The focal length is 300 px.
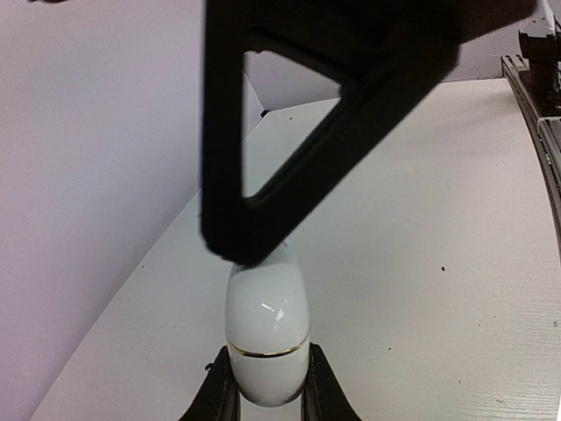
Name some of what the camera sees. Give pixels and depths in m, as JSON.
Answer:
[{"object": "white charging case", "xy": [266, 329], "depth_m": 0.066}]

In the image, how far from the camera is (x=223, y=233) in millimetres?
67

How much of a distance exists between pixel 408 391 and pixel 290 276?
9.30 inches

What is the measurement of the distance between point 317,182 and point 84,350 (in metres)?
0.607

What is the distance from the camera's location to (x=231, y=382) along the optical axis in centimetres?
7.5

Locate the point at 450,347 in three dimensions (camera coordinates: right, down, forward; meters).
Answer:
(0.168, 0.134, 0.224)

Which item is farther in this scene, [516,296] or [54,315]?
[54,315]

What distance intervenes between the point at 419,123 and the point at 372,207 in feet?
0.782

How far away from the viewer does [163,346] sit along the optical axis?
0.387 metres

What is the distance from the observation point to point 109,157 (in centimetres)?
55.5

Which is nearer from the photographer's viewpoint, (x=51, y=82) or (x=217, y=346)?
(x=217, y=346)

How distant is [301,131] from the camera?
70.8cm

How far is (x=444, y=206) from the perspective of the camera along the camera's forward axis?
0.350 m

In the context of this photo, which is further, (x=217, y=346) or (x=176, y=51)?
(x=176, y=51)

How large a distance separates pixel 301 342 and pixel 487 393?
9.56 inches

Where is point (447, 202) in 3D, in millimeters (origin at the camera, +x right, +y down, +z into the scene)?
(235, -4, 353)

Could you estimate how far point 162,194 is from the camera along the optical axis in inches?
26.27

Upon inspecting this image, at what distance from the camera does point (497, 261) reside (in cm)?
25.8
